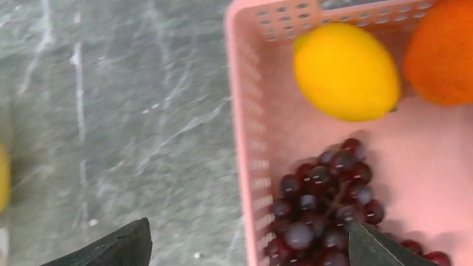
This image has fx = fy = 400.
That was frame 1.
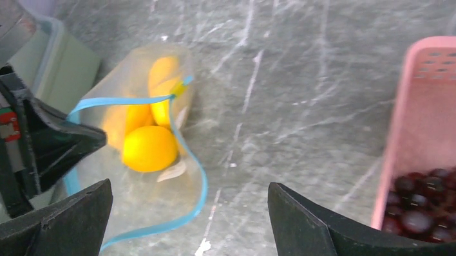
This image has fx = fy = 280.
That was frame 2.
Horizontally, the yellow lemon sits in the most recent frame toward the left.
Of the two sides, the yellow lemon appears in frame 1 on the right.
